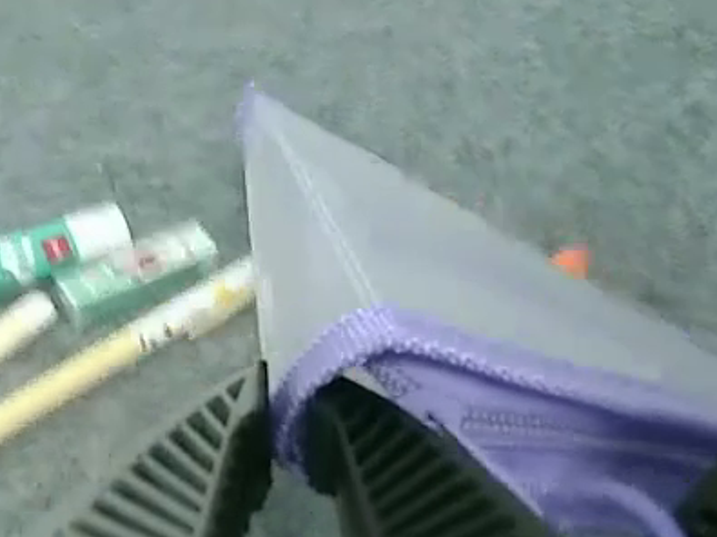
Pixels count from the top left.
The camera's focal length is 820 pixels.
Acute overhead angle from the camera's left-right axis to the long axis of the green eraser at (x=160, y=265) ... 38 degrees
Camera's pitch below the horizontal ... 43 degrees
